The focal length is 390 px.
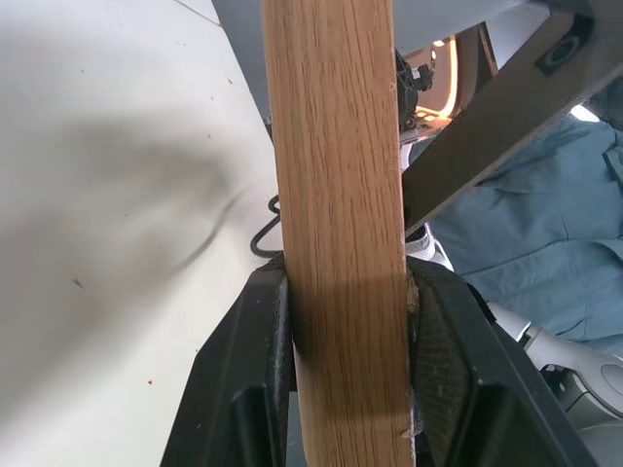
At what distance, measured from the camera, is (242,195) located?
404mm

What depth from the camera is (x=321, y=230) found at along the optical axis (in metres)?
0.080

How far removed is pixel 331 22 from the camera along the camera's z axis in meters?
0.079

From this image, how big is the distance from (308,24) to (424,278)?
5.8cm

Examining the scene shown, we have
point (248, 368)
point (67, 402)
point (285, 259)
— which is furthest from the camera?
point (67, 402)

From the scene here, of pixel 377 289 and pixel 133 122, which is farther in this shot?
pixel 133 122

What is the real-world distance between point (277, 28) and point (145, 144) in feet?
0.719

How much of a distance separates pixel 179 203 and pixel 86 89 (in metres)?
0.094

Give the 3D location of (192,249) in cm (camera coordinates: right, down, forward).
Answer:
(-8.8, 1.1, 28.4)

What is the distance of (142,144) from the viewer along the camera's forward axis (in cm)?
26.8

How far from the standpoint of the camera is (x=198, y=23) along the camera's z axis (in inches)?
18.16

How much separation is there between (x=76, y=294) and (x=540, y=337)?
328 mm

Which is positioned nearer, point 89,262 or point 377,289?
point 377,289

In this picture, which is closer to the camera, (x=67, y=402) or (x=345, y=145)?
(x=345, y=145)

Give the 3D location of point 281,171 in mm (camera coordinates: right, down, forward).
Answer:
(-7, -14, 84)

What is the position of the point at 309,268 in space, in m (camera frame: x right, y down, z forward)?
(-0.001, 0.007, 0.081)

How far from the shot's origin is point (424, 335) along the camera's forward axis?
7.6 cm

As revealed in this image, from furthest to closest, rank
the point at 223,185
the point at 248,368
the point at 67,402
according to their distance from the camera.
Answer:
the point at 223,185
the point at 67,402
the point at 248,368

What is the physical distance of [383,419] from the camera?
86mm

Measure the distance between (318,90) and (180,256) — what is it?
0.212 meters

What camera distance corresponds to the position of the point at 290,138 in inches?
3.22

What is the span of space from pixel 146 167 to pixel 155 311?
0.101 meters

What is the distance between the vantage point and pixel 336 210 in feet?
0.264
